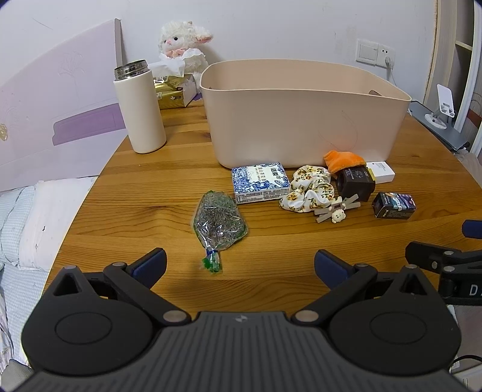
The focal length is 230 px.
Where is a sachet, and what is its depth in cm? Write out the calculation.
Pixel: (219, 217)
Endpoints: (194, 215), (233, 243)
Size in the image = √((233 − 194)² + (243 − 215)²) = 48 px
Real size ≈ 4.5 cm
Distance = focal length × real size / size in the image = 230 × 4.5 / 48 = 21.6 cm
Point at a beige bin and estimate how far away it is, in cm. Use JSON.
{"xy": [304, 121], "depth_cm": 22.8}
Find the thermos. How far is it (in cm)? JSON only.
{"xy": [140, 107], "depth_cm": 28.8}
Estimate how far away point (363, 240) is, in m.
0.205
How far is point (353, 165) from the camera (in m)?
0.234
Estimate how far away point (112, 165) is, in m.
0.326
